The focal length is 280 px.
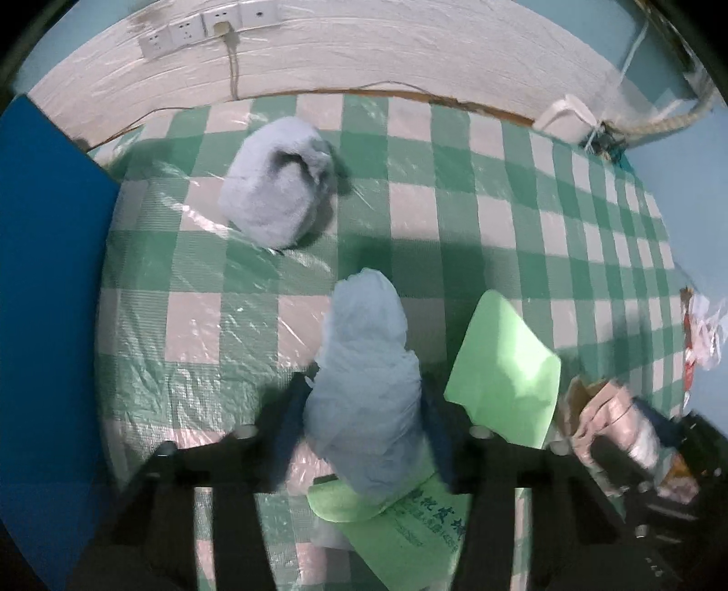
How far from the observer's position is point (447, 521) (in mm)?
81

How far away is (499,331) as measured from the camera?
0.15 metres

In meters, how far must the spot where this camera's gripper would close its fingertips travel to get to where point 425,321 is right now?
0.05

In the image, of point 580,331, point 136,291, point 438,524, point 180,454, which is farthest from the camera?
point 580,331

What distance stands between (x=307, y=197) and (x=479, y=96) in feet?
2.72

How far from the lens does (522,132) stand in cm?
16.5

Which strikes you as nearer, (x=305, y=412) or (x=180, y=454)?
(x=180, y=454)

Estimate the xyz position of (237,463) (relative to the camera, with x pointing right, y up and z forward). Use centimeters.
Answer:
(-3.4, -4.2, 6.1)

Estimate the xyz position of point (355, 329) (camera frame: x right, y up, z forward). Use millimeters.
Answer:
(-3, -9, 106)

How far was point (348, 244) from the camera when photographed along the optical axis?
147 mm

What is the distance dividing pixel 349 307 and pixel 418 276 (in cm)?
5.9

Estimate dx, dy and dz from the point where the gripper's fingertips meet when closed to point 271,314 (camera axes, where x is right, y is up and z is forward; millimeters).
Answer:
(-44, 31, 3)

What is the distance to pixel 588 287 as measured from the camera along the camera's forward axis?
0.17 meters

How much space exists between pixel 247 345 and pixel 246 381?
1.8cm

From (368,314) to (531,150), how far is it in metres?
0.20

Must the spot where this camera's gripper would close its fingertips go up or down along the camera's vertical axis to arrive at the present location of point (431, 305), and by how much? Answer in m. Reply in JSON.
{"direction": "up", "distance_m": 0.035}

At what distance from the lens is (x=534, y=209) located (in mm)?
172

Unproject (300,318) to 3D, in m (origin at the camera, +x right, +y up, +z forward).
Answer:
(-0.030, -0.006, 0.136)

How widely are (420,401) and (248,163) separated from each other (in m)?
0.12

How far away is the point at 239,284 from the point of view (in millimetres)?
131

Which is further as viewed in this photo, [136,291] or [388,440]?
[136,291]

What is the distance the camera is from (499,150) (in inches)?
6.49

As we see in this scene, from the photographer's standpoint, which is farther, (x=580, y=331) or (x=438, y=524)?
(x=580, y=331)

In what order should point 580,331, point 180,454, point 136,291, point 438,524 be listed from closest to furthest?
point 180,454 < point 438,524 < point 136,291 < point 580,331

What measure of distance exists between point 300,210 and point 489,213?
0.12m

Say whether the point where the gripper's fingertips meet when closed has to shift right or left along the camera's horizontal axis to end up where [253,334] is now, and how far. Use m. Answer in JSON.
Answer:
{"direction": "left", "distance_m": 0.053}

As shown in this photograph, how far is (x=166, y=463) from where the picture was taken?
0.181ft
